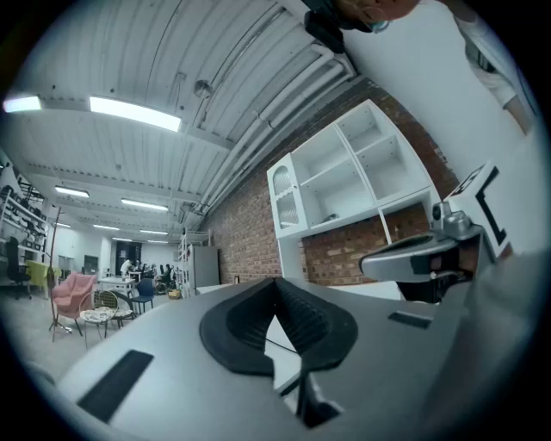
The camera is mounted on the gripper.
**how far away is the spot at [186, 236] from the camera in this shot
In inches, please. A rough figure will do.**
Looks like 109 in.

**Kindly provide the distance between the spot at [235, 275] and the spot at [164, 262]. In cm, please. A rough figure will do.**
Approximately 460 cm.

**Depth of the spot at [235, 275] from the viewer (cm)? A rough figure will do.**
That's 212 cm.

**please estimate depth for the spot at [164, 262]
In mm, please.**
Close to 4299 mm.

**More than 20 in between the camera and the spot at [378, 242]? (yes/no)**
yes

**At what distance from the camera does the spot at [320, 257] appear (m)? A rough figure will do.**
Around 1.07 m.

